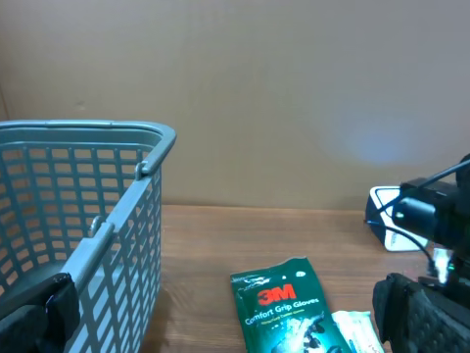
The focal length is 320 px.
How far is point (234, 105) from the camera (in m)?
0.69
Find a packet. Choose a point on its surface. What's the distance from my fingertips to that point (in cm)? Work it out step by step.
Where the fingertips would meet: at (228, 290), depth: about 9.5 cm
Packet: at (287, 324), depth: about 43.8 cm
Forward = object depth - fingertip depth = 43.8 - 9.5 = 34.3 cm
Right of the fingertips: about 7.9 cm
Down from the fingertips: about 16.9 cm
Straight-line distance = sqrt(forward^2 + right^2 + down^2) = sqrt(34.3^2 + 7.9^2 + 16.9^2) = 39.0 cm
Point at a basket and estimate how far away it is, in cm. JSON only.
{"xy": [28, 180], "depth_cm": 50.9}
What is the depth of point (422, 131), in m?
0.68
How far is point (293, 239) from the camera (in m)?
0.67
